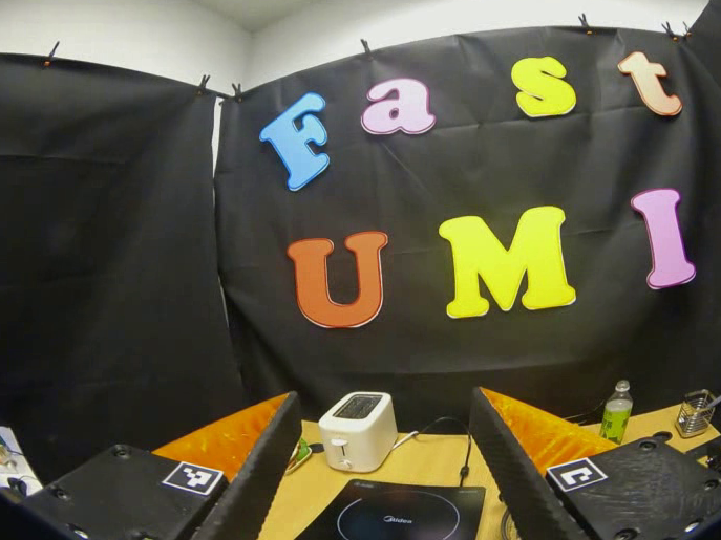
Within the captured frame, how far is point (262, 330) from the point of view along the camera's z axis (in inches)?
41.96

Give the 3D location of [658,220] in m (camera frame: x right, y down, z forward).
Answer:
(0.794, -0.139, 0.631)

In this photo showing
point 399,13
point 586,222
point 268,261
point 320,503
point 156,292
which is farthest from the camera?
point 399,13

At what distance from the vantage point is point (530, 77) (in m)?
0.75

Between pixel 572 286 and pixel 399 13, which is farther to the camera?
pixel 399 13

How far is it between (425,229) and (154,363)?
3.021 ft

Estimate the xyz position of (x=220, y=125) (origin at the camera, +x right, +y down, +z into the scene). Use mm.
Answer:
(-592, -664, 1189)

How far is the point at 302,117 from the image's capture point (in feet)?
3.40

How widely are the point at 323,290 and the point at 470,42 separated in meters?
1.02

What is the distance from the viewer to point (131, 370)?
785 millimetres

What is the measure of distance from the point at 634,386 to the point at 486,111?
99.5cm

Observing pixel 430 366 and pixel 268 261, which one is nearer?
pixel 430 366

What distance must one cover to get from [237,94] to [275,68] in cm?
58.1

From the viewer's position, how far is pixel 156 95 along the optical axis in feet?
3.04

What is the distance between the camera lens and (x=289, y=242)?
3.442 feet

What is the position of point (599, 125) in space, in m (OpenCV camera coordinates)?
(0.660, -0.455, 0.681)

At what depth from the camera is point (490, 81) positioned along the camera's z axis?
31.35 inches

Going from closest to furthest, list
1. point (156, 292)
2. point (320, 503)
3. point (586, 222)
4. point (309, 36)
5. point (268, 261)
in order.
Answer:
point (320, 503) < point (586, 222) < point (156, 292) < point (268, 261) < point (309, 36)

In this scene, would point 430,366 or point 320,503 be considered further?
point 430,366

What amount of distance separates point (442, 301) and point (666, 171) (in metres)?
0.79

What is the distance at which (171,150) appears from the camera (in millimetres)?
997

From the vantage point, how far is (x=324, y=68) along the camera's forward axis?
1009 millimetres

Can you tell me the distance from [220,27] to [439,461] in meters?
2.65
